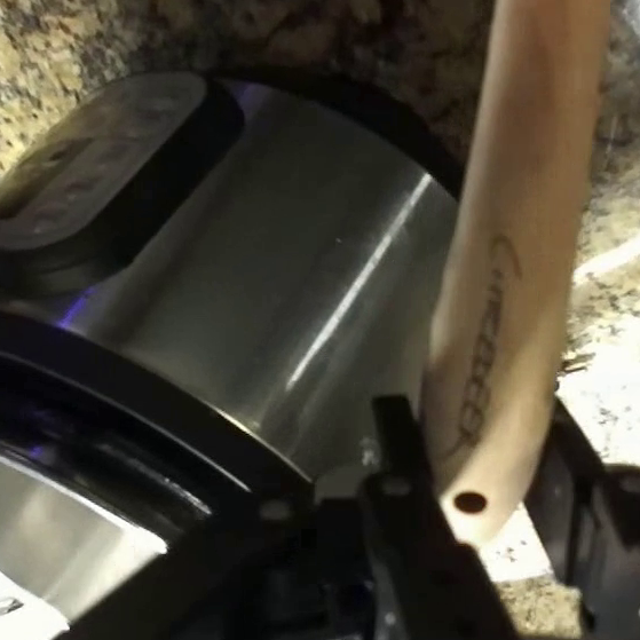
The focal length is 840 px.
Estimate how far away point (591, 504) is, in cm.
13.5
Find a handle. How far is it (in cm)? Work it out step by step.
Location: (497, 331)
Endpoints: (455, 239), (574, 256)
Span in pixels = sqrt((574 - 455)^2 + (256 - 239)^2) = 120 px
True span: about 2.1 cm
Depth = focal length * true span / span in pixels = 840 * 2.1 / 120 = 14.7 cm
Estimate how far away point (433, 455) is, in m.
0.15
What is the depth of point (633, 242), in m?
0.36
